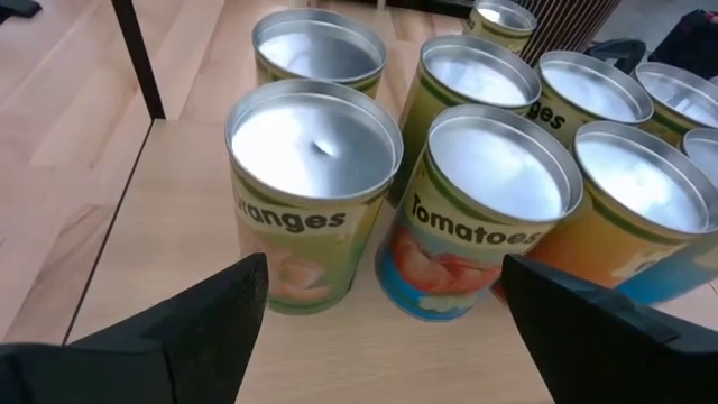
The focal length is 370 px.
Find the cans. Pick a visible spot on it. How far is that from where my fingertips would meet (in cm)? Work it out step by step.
Where the fingertips would meet: at (390, 268), depth ~ 10.9 cm
Cans: at (314, 191), depth ~ 13.0 cm
Forward = object depth - fingertip depth = 13.0 - 10.9 = 2.1 cm
Right of the fingertips ~ -2.5 cm
Down from the fingertips ~ -2.4 cm
Straight-line distance = sqrt(forward**2 + right**2 + down**2) = sqrt(2.1**2 + (-2.5)**2 + (-2.4)**2) = 4.1 cm
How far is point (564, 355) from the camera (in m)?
0.080
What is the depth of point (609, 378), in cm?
6.8
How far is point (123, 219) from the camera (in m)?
0.219
